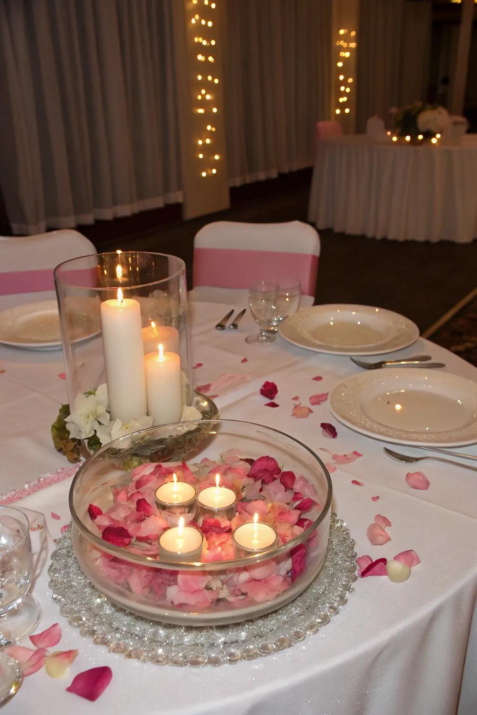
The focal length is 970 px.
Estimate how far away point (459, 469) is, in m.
1.400
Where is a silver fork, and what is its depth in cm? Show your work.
Location: (398, 362)
Edges: (352, 361), (443, 362)
Size in the image = √((443 − 352)² + (362 − 361)²) = 91 px
Actual size ≈ 15.9 cm
Distance from the camera = focal length × actual size ÷ size in the image = 970 × 15.9 ÷ 91 = 169.5 cm
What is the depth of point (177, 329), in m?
1.461
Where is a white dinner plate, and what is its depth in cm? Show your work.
Location: (350, 330)
Edges: (280, 327), (418, 332)
Size in the image = √((418 − 280)² + (332 − 327)²) = 138 px
Actual size ≈ 26.6 cm
Distance from the camera = focal length × actual size ÷ size in the image = 970 × 26.6 ÷ 138 = 187.0 cm
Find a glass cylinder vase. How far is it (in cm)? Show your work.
Location: (126, 333)
Edges: (104, 254), (153, 424)
Size in the image = √((153 − 104)² + (424 − 254)²) = 177 px
Actual size ≈ 25.5 cm
Distance from the camera = focal length × actual size ÷ size in the image = 970 × 25.5 ÷ 177 = 139.7 cm
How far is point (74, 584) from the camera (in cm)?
118.6
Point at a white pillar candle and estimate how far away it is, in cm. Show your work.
Location: (124, 358)
Edges: (118, 288), (128, 421)
Size in the image = √((128 − 118)² + (421 − 288)²) = 133 px
Actual size ≈ 18.7 cm
Distance from the camera = focal length × actual size ÷ size in the image = 970 × 18.7 ÷ 133 = 136.4 cm
